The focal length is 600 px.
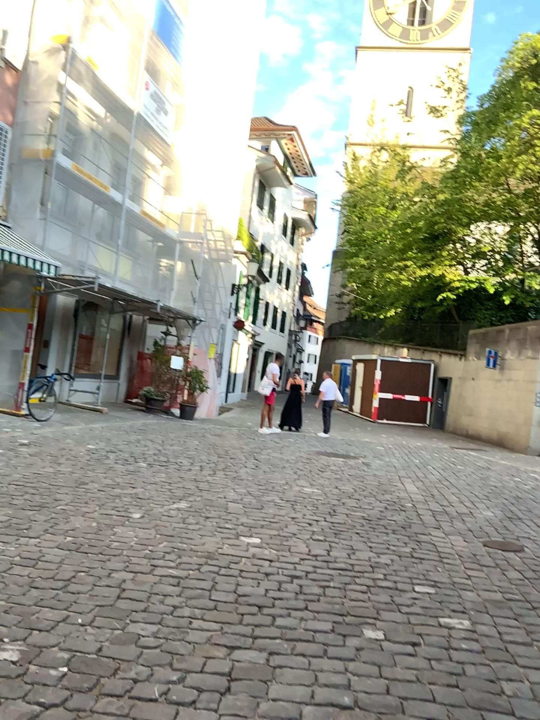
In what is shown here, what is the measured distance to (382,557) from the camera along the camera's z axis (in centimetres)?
413

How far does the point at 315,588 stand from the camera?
11.1 feet

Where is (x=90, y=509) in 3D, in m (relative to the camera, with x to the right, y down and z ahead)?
(-1.33, 1.16, 4.44)

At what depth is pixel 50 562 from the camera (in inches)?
136

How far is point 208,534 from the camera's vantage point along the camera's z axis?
421 cm

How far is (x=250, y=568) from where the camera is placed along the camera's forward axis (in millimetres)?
3619

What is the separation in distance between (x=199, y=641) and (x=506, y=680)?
1.30 m

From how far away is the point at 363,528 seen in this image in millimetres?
4938

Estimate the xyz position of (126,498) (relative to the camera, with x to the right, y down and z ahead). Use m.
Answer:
(-1.14, 1.17, 4.80)

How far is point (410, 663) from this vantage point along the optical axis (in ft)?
8.43

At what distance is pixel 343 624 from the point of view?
2875 mm

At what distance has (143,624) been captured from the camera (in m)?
2.74

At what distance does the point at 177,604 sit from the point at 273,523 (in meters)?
1.82

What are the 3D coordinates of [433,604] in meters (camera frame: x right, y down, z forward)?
(0.89, 1.37, 3.26)
